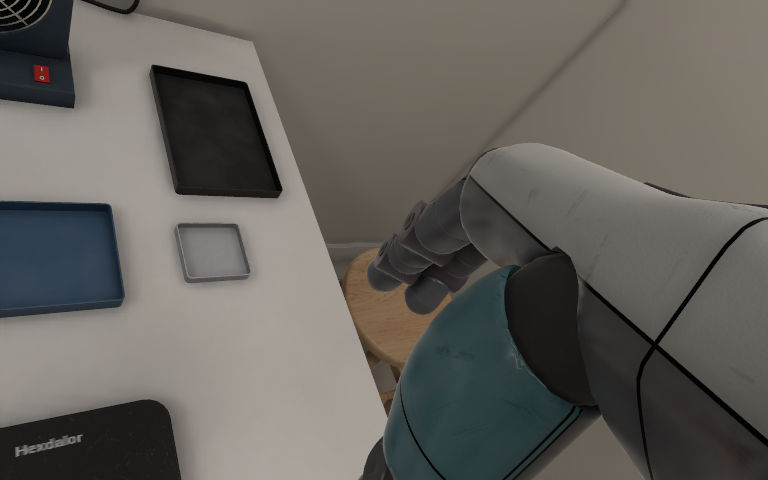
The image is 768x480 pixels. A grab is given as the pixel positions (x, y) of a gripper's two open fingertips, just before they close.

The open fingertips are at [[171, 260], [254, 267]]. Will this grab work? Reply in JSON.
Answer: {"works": true}

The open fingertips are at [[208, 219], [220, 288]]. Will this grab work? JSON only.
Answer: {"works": true}

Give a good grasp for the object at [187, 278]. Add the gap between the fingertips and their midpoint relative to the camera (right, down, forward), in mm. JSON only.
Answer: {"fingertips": [[169, 254], [251, 251]], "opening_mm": 90, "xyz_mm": [-188, 14, 547]}

